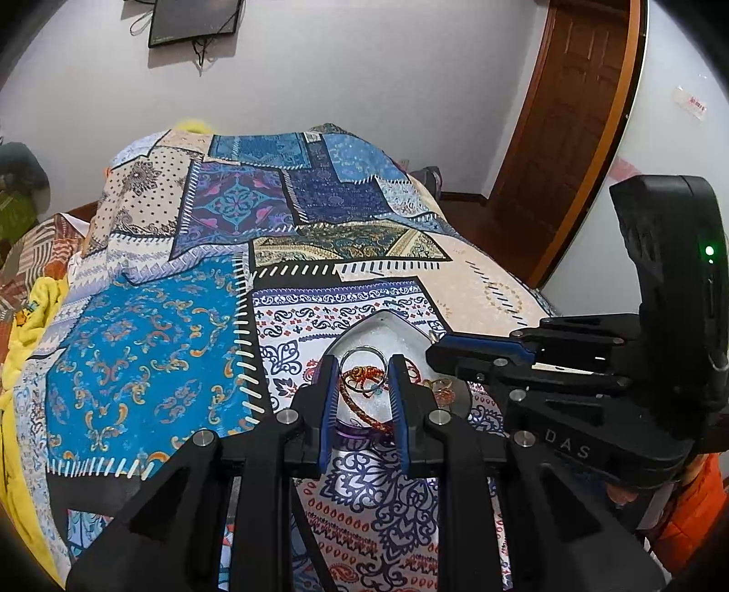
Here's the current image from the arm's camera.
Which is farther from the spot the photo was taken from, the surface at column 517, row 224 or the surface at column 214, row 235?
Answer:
surface at column 517, row 224
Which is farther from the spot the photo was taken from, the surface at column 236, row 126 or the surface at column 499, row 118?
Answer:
surface at column 499, row 118
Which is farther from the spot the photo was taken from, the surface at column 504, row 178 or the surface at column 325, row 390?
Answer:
surface at column 504, row 178
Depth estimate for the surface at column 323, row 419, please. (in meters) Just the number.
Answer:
0.081
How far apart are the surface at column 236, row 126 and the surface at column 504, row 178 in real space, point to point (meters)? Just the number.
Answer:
1.809
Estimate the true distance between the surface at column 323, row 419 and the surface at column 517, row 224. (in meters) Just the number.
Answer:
2.102
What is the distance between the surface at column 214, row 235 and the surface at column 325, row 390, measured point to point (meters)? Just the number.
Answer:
0.346
